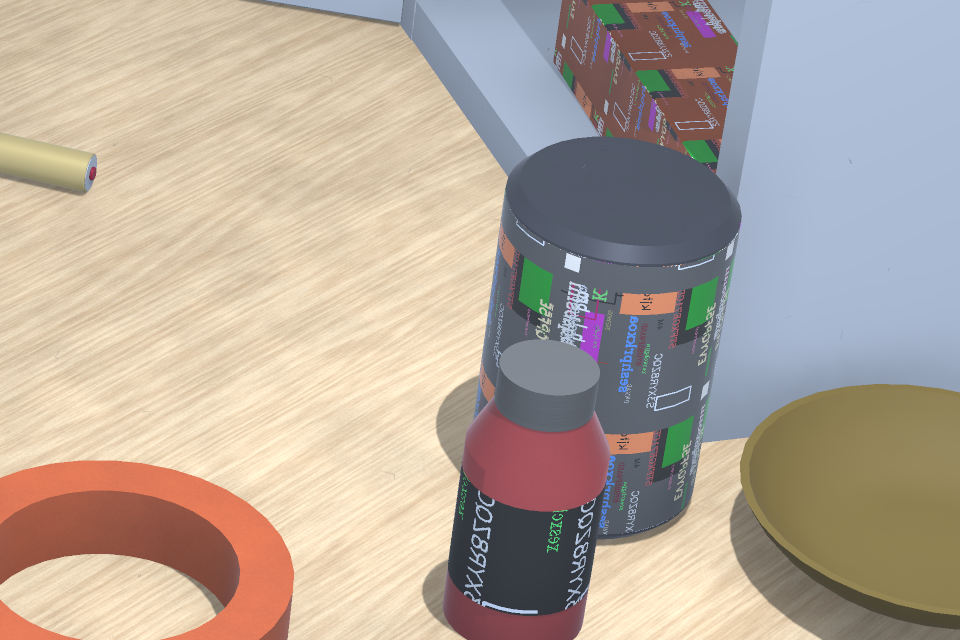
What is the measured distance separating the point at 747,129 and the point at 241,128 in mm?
269

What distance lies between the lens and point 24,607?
1.13m

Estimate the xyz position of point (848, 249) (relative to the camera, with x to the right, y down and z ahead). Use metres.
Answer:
(0.120, -0.023, 1.223)

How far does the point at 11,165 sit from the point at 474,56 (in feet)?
0.63

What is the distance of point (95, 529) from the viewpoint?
3.772 ft

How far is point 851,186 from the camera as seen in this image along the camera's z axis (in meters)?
1.21

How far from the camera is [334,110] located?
4.617ft

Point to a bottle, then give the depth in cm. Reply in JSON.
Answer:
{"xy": [529, 499], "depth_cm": 110.6}

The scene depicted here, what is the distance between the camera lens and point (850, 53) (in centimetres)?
117.9

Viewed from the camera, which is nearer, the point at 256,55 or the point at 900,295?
the point at 900,295

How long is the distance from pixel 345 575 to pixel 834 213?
20.0cm

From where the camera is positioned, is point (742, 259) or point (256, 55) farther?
point (256, 55)

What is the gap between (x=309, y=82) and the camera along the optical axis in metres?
1.42

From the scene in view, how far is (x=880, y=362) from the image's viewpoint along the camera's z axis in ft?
4.12

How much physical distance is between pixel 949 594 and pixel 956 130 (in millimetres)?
151

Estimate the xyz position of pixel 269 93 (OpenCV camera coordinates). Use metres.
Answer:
(-0.079, -0.085, 1.413)

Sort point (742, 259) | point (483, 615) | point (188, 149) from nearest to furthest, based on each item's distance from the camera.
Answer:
point (483, 615), point (742, 259), point (188, 149)

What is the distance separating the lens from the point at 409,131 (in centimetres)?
140.1
